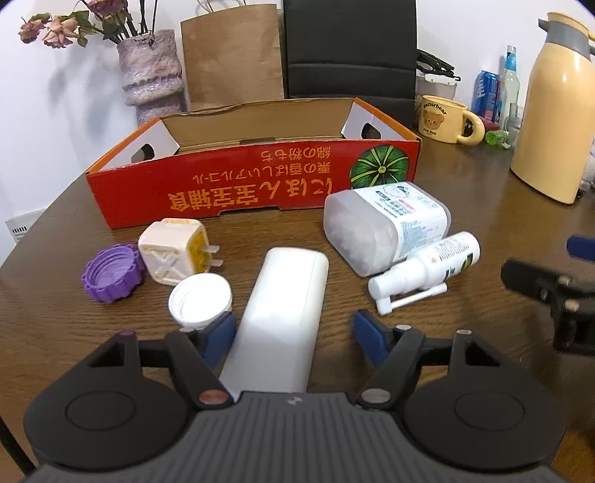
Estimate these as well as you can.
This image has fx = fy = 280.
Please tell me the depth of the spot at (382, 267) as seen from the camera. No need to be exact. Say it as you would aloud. One hundred seventy-nine millimetres
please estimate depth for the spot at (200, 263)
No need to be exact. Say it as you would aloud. One hundred ninety millimetres
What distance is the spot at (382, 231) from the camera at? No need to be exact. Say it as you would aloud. One hundred seventy millimetres
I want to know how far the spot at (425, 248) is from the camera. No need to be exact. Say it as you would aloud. One hundred seventy-six millimetres
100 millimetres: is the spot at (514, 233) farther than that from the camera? Yes
